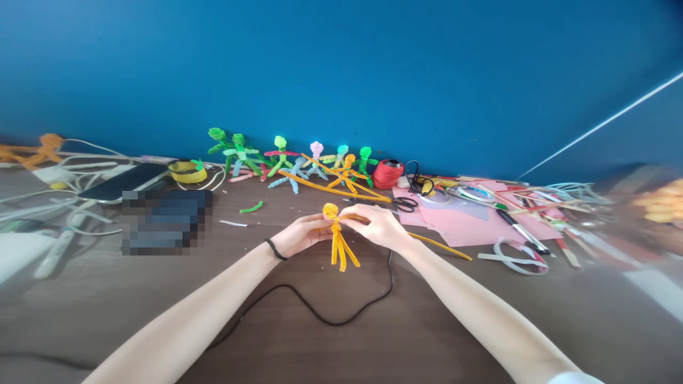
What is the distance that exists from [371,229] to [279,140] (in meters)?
0.320

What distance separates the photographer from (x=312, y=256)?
0.292 metres

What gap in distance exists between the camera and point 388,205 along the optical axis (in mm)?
410

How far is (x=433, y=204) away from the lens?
0.436m

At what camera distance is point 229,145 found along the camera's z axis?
39.5 centimetres

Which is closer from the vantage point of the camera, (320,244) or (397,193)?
(320,244)

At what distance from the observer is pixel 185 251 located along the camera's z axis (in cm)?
31.0

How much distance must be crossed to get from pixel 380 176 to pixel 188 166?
46.0 cm

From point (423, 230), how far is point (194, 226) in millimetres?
464

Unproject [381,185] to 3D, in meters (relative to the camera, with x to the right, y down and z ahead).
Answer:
(0.123, -0.029, 0.453)

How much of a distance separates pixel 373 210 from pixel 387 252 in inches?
5.37

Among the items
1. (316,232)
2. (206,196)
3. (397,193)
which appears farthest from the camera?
(397,193)

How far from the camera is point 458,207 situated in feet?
1.436

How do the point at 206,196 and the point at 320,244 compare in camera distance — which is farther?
the point at 206,196

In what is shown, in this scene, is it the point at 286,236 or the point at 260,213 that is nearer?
the point at 286,236

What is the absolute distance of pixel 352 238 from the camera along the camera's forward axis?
1.071 ft

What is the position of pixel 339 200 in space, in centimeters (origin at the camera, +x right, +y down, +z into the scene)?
(0.9, 2.1, 39.8)

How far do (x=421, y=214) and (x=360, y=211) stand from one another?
0.743ft

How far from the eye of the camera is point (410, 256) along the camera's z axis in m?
0.245

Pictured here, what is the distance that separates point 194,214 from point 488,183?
759mm

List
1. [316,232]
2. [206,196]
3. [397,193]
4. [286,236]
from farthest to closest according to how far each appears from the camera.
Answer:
[397,193] → [206,196] → [316,232] → [286,236]

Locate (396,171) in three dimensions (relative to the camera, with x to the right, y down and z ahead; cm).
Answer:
(14.9, -7.1, 41.4)

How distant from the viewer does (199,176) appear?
1.255 feet
